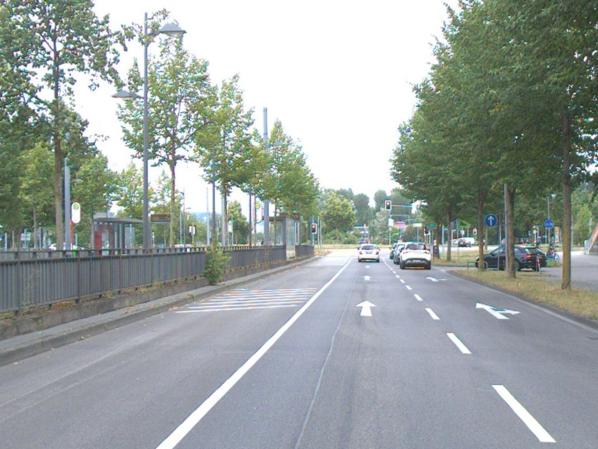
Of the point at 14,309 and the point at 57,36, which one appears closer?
the point at 14,309

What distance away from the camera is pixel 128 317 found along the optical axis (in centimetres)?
1779

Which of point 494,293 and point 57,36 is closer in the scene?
point 57,36

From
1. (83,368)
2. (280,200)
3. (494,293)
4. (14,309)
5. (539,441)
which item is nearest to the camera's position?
(539,441)

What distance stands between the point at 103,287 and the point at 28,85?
13.9 feet

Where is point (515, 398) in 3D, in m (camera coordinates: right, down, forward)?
(2.17, 1.67, 8.94)

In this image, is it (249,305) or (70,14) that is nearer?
(70,14)

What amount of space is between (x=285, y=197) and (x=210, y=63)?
31439 mm

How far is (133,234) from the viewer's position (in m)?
67.2

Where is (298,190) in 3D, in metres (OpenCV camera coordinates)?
(-0.01, -2.01, 57.03)

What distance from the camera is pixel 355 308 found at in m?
21.6

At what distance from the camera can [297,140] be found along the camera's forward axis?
68.1 meters

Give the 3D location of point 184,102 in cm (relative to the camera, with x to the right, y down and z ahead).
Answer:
(-338, -345, 2735)

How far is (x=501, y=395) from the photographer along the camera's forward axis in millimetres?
9137

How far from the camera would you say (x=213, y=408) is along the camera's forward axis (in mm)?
8445

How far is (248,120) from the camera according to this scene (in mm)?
37673

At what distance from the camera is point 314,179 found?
2680 inches

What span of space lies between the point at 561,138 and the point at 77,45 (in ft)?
52.8

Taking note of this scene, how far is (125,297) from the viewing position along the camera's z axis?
1972 centimetres

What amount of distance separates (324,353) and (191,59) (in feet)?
55.1

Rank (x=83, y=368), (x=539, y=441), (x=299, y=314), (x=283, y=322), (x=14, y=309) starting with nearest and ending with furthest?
1. (x=539, y=441)
2. (x=83, y=368)
3. (x=14, y=309)
4. (x=283, y=322)
5. (x=299, y=314)

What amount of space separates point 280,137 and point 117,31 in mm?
40118

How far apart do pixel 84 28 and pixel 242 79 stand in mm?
21303
